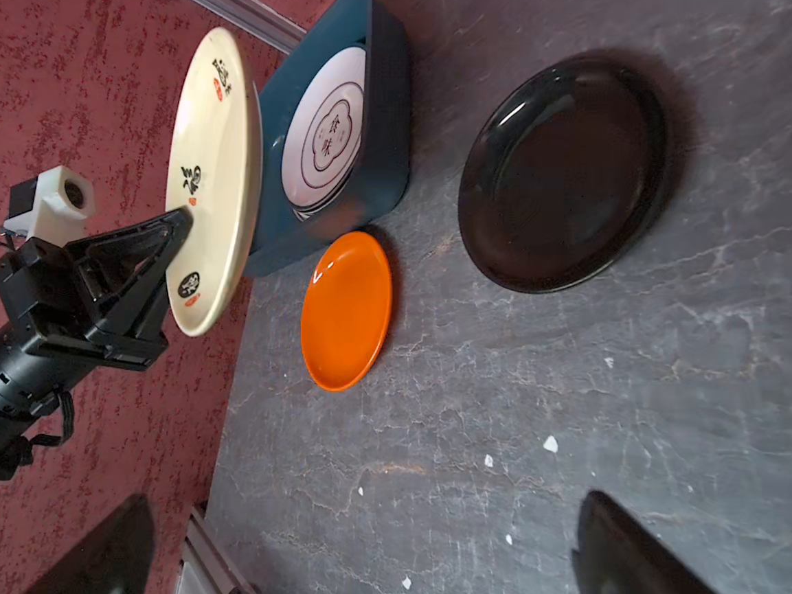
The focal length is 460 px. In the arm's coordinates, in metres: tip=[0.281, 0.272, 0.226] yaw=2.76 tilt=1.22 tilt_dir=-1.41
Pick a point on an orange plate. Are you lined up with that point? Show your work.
Orange plate: pixel (349, 292)
Going straight down, the gripper lands at: (743, 511)
Error right in the image ≈ -0.274 m
Error up in the image ≈ 0.189 m
Image right, in the arm's axes = (cos(yaw), sin(yaw)) = (cos(2.76), sin(2.76)) = (-0.928, 0.372)
Image up, in the arm's axes = (-sin(yaw), cos(yaw)) = (-0.372, -0.928)
Move = error right × image right + error up × image up = -0.274 × (-0.928, 0.372) + 0.189 × (-0.372, -0.928) = (0.184, -0.277) m
Goal = tip + move = (0.281, 0.272) + (0.184, -0.277) = (0.465, -0.005) m
Length of the move = √(0.184² + (-0.277)²) = 0.333 m
Lined up (within 0.02 m)? 0.333 ≥ 0.02, so no
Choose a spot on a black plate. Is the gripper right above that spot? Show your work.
Black plate: pixel (569, 161)
Going straight down, the gripper lands at: (743, 511)
Error right in the image ≈ -0.032 m
Error up in the image ≈ 0.197 m
Image right, in the arm's axes = (cos(yaw), sin(yaw)) = (cos(2.76), sin(2.76)) = (-0.928, 0.372)
Image up, in the arm's axes = (-sin(yaw), cos(yaw)) = (-0.372, -0.928)
Move = error right × image right + error up × image up = -0.032 × (-0.928, 0.372) + 0.197 × (-0.372, -0.928) = (-0.044, -0.195) m
Goal = tip + move = (0.281, 0.272) + (-0.044, -0.195) = (0.237, 0.077) m
Length of the move = √((-0.044)² + (-0.195)²) = 0.200 m
Lined up (within 0.02 m)? 0.200 ≥ 0.02, so no
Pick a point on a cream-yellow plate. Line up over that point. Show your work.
Cream-yellow plate: pixel (212, 187)
Going straight down, the gripper lands at: (743, 511)
Error right in the image ≈ -0.149 m
Error up in the image ≈ 0.164 m
Image right, in the arm's axes = (cos(yaw), sin(yaw)) = (cos(2.76), sin(2.76)) = (-0.928, 0.372)
Image up, in the arm's axes = (-sin(yaw), cos(yaw)) = (-0.372, -0.928)
Move = error right × image right + error up × image up = -0.149 × (-0.928, 0.372) + 0.164 × (-0.372, -0.928) = (0.077, -0.208) m
Goal = tip + move = (0.281, 0.272) + (0.077, -0.208) = (0.358, 0.064) m
Length of the move = √(0.077² + (-0.208)²) = 0.222 m
Already lined up (within 0.02 m)? 0.222 ≥ 0.02, so no
